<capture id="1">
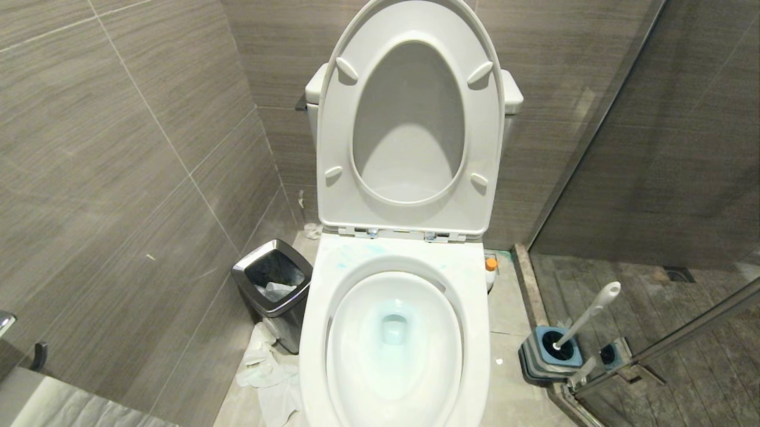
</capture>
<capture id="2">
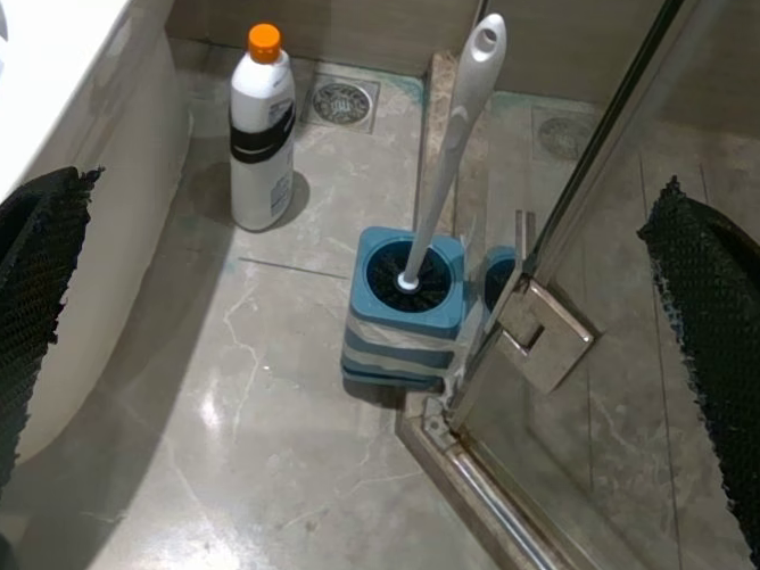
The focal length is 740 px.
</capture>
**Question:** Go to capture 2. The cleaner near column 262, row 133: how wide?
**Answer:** roughly 6.9 cm

